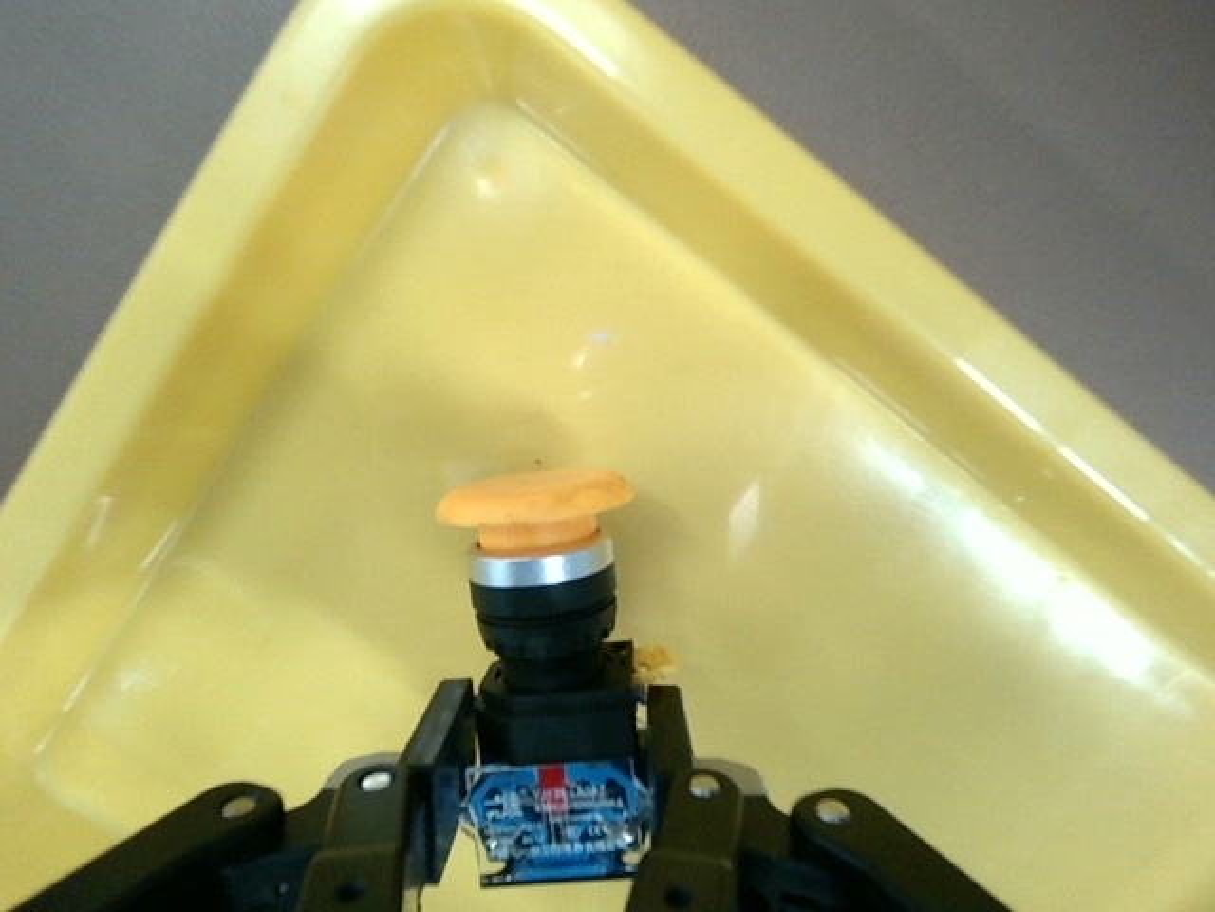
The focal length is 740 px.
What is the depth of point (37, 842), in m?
0.191
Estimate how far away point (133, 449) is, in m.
0.153
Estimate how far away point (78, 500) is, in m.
0.152
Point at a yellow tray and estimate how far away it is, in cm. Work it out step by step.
Position in the image: (483, 238)
Opposite edges: (37, 450), (1161, 456)
Size in the image = sqrt((1161 - 37)**2 + (456 - 450)**2) = 1124 px
Real size ~ 23.3 cm
Distance from the camera = focal length * real size / size in the image = 740 * 23.3 / 1124 = 15.3 cm
